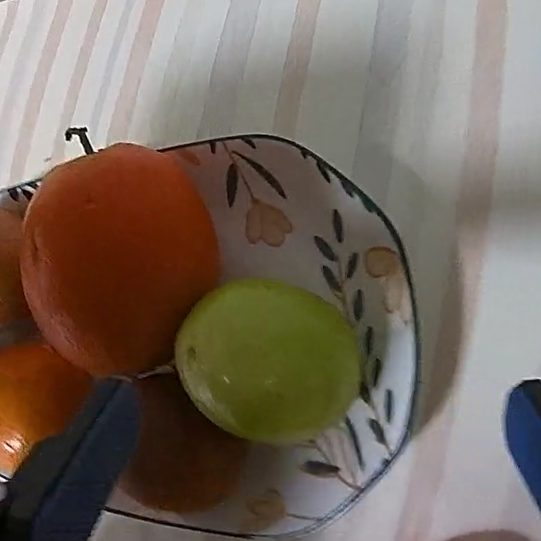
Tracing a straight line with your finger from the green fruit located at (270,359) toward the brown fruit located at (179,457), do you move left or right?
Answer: Left.
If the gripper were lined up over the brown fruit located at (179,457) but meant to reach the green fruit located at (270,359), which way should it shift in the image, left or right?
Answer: Right.
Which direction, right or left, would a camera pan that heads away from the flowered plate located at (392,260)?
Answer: Left.
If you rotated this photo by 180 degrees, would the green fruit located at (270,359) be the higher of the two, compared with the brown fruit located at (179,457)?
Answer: No.
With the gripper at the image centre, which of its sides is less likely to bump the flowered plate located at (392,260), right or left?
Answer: Left.
